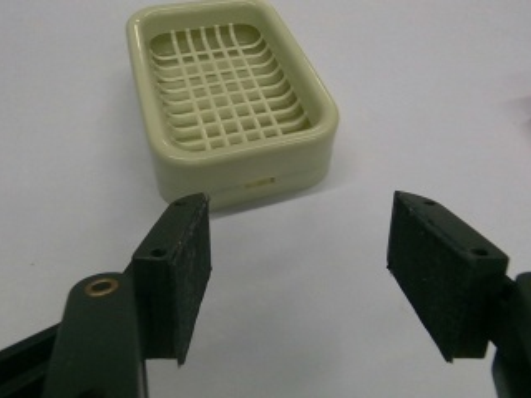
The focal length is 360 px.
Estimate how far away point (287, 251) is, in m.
0.155
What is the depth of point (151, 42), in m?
0.202
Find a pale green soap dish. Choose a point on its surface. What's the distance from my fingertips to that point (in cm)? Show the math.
Where the fingertips would meet: pixel (293, 223), depth ≈ 11.4 cm
Pale green soap dish: pixel (241, 111), depth ≈ 18.3 cm
Ahead = object depth − fingertip depth = 18.3 − 11.4 = 6.9 cm
Right of the fingertips ≈ -2.0 cm
Down from the fingertips ≈ -5.2 cm
Distance = √(ahead² + right² + down²) = √(6.9² + (-2.0)² + (-5.2)²) = 8.9 cm
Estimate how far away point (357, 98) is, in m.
0.215
